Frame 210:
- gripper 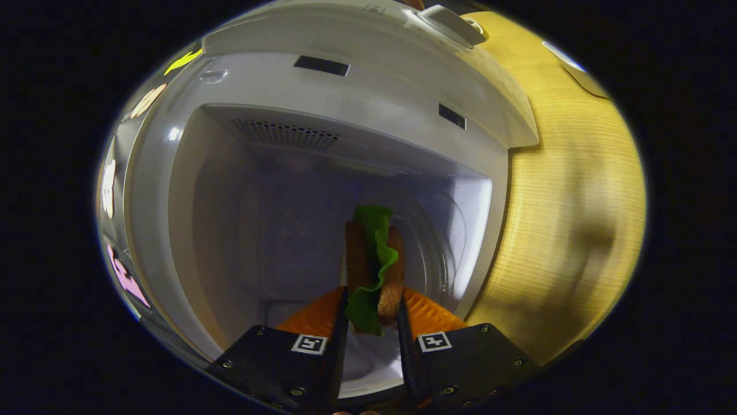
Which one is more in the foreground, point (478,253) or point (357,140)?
point (357,140)

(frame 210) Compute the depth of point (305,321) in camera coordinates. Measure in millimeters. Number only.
74

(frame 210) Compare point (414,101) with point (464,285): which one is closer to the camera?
point (414,101)

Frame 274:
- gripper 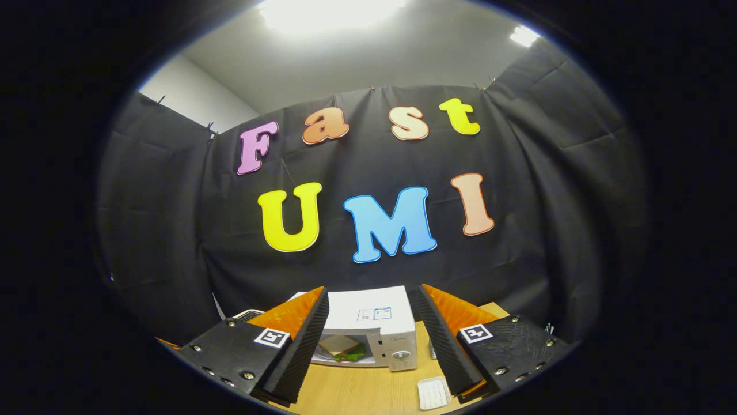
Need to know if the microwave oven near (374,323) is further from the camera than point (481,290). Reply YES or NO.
NO

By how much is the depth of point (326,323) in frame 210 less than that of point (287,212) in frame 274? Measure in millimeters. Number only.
637

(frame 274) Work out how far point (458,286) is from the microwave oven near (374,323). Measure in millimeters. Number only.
466

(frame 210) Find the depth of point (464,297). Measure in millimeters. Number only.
134

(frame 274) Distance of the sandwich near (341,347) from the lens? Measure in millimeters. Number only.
461

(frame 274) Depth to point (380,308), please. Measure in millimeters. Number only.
462

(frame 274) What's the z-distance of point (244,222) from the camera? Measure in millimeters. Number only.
688

